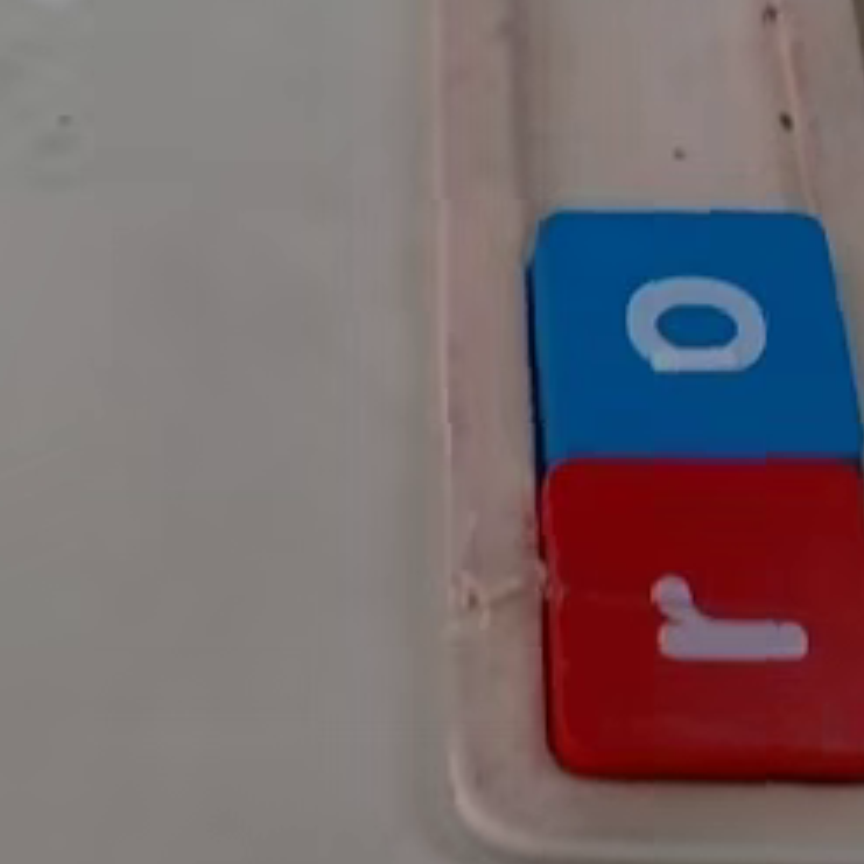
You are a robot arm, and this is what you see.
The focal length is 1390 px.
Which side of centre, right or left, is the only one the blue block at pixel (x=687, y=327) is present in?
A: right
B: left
A: right

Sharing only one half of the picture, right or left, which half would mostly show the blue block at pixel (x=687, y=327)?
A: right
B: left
A: right

